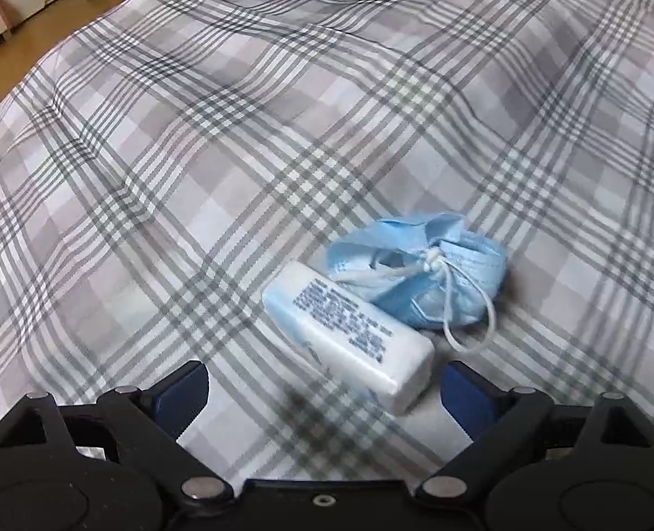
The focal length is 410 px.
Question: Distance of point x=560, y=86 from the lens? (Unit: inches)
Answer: 10.7in

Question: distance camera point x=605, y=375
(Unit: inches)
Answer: 6.8in

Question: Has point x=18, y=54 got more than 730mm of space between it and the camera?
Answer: yes

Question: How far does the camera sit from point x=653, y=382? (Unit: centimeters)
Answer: 16.3cm

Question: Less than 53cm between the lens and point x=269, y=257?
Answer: yes

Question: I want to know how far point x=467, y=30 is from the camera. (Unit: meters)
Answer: 0.264m

